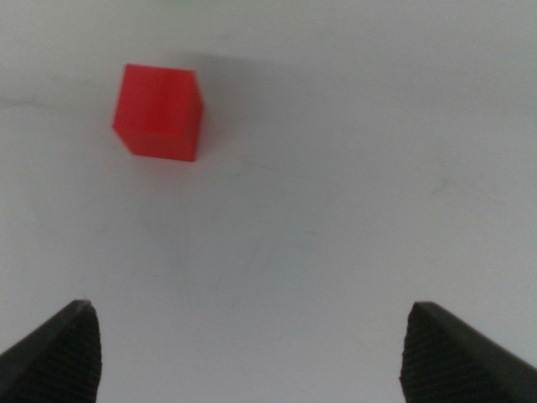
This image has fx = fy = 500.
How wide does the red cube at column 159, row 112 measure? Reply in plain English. Probably around 0.066 m.
